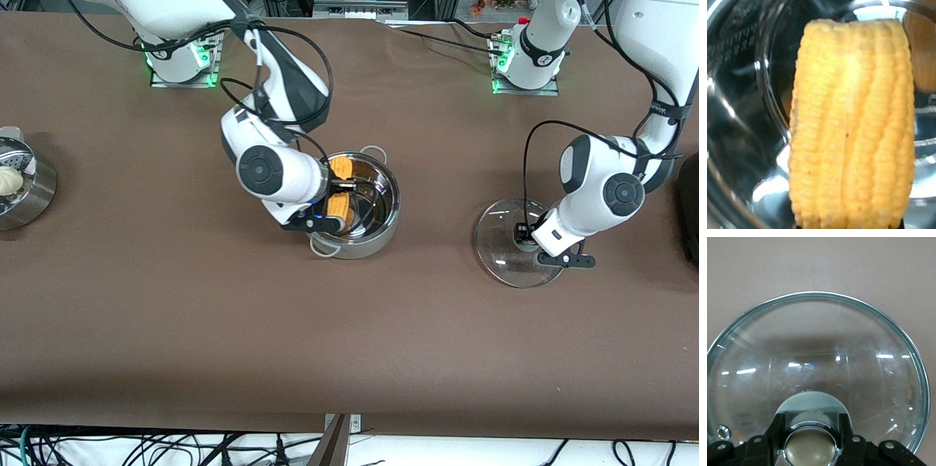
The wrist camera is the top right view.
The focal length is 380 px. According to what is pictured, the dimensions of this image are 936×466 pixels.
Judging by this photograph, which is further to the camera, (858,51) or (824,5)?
(824,5)

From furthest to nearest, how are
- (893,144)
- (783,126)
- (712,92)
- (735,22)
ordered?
(783,126) > (712,92) > (735,22) > (893,144)

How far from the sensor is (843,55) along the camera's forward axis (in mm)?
122

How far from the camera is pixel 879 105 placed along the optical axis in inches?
4.69

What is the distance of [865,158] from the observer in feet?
0.396

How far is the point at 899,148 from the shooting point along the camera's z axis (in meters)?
0.121

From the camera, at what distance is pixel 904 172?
123 millimetres

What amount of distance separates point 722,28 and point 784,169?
9.0 centimetres

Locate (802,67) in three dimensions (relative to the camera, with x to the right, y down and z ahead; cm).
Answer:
(-0.6, -1.6, 12.9)

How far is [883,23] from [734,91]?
0.366 feet

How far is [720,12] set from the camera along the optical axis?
6.89 inches

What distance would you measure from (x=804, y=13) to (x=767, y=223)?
0.127 m

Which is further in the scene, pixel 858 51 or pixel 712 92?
pixel 712 92

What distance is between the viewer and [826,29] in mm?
128

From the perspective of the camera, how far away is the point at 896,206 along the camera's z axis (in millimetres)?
124

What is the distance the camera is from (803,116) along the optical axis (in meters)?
0.126

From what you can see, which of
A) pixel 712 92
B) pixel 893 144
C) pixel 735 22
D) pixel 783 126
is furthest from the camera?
pixel 783 126

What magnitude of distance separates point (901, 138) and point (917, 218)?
11.3cm

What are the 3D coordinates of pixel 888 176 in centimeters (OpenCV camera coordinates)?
(2.2, 2.0, 12.1)

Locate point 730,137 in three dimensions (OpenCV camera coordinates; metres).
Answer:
(-0.050, 0.013, 0.223)

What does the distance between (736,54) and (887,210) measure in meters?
0.121

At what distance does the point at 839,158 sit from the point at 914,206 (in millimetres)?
119

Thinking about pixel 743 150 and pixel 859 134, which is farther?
pixel 743 150
